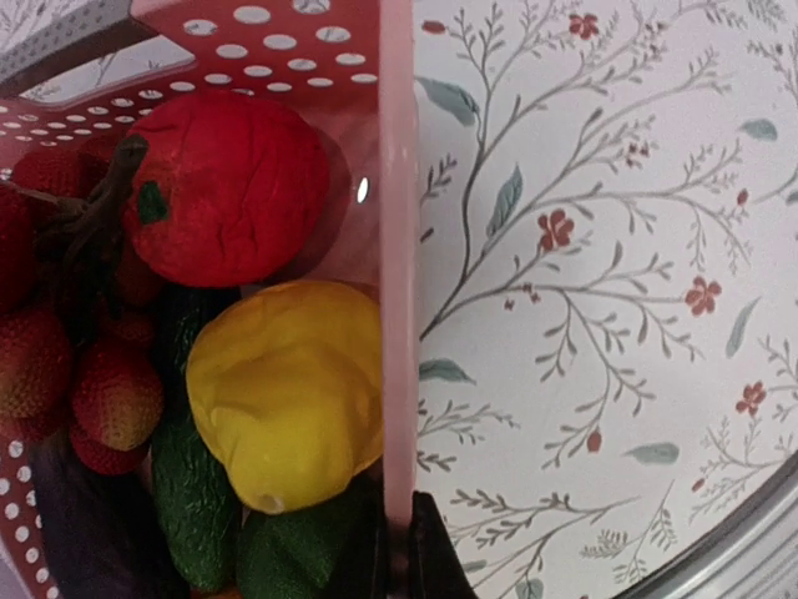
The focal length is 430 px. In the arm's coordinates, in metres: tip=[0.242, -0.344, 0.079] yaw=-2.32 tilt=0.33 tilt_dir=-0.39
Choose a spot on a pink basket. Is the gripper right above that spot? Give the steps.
Pink basket: at (314, 55)
Going straight down, the gripper lands at: (419, 397)
Gap right in the image: about -0.024 m
Gap up in the image: about 0.113 m
Image right, in the arm's axes = (cos(yaw), sin(yaw)) = (cos(-2.32), sin(-2.32)) = (-0.681, -0.732)
Image up, in the arm's axes = (-sin(yaw), cos(yaw)) = (0.732, -0.681)
Move = gap right * image right + gap up * image up = -0.024 * (-0.681, -0.732) + 0.113 * (0.732, -0.681) = (0.099, -0.059) m
New position = tip + move = (0.242, -0.344) + (0.099, -0.059) = (0.341, -0.403) m
Length of the move = sqrt(0.099^2 + (-0.059)^2) = 0.115 m
Lined up (within 0.02 m)? 0.115 >= 0.02, so no
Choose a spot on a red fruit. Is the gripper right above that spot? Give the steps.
Red fruit: at (34, 343)
Going straight down, the gripper lands at: (419, 397)
Gap right in the image: about -0.099 m
Gap up in the image: about 0.039 m
Image right, in the arm's axes = (cos(yaw), sin(yaw)) = (cos(-2.32), sin(-2.32)) = (-0.681, -0.732)
Image up, in the arm's axes = (-sin(yaw), cos(yaw)) = (0.732, -0.681)
Move = gap right * image right + gap up * image up = -0.099 * (-0.681, -0.732) + 0.039 * (0.732, -0.681) = (0.096, 0.046) m
New position = tip + move = (0.242, -0.344) + (0.096, 0.046) = (0.338, -0.298) m
Length of the move = sqrt(0.096^2 + 0.046^2) = 0.106 m
Lined up (within 0.02 m)? 0.106 >= 0.02, so no
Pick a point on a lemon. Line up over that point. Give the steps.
Lemon: at (283, 373)
Going straight down, the gripper lands at: (419, 397)
Gap right in the image: about -0.030 m
Gap up in the image: about 0.031 m
Image right, in the arm's axes = (cos(yaw), sin(yaw)) = (cos(-2.32), sin(-2.32)) = (-0.681, -0.732)
Image up, in the arm's axes = (-sin(yaw), cos(yaw)) = (0.732, -0.681)
Move = gap right * image right + gap up * image up = -0.030 * (-0.681, -0.732) + 0.031 * (0.732, -0.681) = (0.043, 0.001) m
New position = tip + move = (0.242, -0.344) + (0.043, 0.001) = (0.285, -0.343) m
Length of the move = sqrt(0.043^2 + 0.001^2) = 0.043 m
Already lined up (within 0.02 m)? 0.043 >= 0.02, so no
